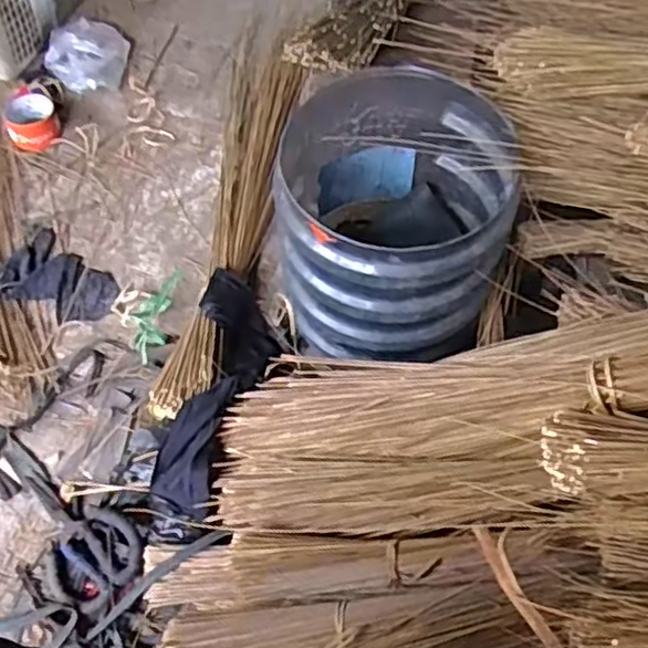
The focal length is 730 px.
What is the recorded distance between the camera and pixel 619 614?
1.804ft

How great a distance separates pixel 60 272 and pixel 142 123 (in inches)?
12.30

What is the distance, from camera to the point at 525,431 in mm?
718

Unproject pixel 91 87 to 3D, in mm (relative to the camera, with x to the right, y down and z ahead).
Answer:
(-387, -387, 1245)

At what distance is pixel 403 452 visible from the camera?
759 millimetres

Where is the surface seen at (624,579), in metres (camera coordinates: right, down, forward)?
(0.251, 0.215, 0.593)

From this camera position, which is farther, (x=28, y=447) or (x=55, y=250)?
(x=55, y=250)

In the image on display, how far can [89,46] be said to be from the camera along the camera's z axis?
1.276 metres

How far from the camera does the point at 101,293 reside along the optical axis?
103.2 centimetres

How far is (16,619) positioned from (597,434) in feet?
2.091

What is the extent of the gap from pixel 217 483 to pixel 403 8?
0.672 meters

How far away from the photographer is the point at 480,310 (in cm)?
90.1

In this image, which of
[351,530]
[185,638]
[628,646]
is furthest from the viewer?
[351,530]

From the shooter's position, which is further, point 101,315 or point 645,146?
point 101,315

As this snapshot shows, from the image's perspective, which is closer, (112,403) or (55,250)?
(112,403)

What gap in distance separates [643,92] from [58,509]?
78.4 centimetres

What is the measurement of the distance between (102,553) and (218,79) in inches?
31.77

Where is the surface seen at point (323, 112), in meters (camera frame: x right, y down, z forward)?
(-0.001, -0.231, 0.828)

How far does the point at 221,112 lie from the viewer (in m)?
1.222

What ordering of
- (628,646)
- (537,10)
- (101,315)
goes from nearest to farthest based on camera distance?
(628,646), (537,10), (101,315)

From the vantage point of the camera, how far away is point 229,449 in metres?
0.834

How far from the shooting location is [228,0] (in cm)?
139.0

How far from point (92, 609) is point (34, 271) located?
49.8 cm
